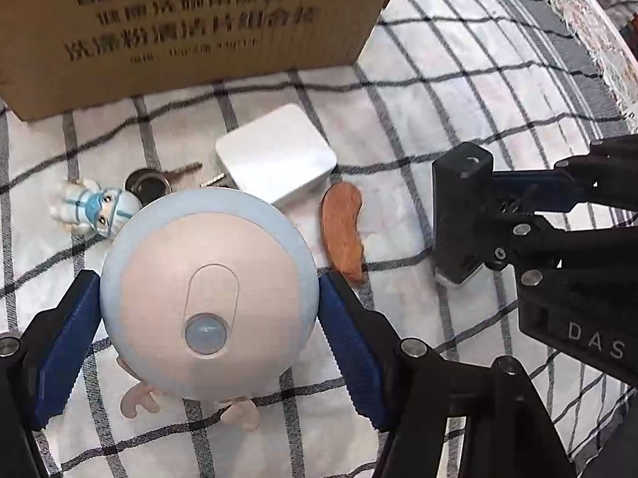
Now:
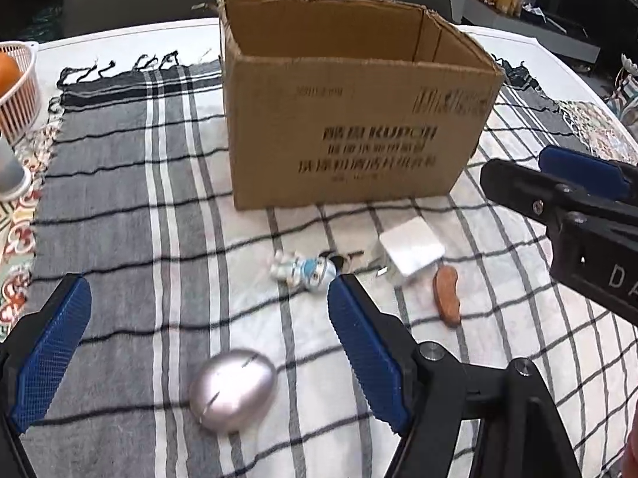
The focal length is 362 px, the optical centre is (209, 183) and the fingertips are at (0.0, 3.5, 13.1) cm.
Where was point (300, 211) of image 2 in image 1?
[110, 110]
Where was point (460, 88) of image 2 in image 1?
out of view
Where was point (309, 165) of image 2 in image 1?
[83, 47]
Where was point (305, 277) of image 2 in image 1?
[89, 221]
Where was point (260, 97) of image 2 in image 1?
out of view
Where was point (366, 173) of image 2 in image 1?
[187, 44]
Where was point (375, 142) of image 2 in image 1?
out of view
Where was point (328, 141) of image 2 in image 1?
[90, 7]
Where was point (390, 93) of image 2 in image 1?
out of view
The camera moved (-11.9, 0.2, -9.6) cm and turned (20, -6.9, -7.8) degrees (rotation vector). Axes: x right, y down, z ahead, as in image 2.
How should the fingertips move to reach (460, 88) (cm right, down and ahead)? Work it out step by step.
Same point in image 1: out of view, so can't triangulate
Estimated depth ≈ 22.3 cm
Right of the camera ≈ 19.4 cm
Down from the camera ≈ -7.4 cm
From the fingertips = (right, down, depth) - fingertips = (19.4, -7.4, 22.3) - (0.0, 3.5, 13.1) = (19.4, -10.9, 9.2) cm
Is that point where the fingertips would close? no
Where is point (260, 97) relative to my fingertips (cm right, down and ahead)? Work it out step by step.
Same point in image 1: out of view, so can't triangulate
Estimated depth ≈ 23.7 cm
Right of the camera ≈ 3.4 cm
Down from the camera ≈ -5.8 cm
From the fingertips = (right, down, depth) - fingertips = (3.4, -5.8, 23.7) - (0.0, 3.5, 13.1) = (3.4, -9.3, 10.6) cm
Is that point where the fingertips would close? no
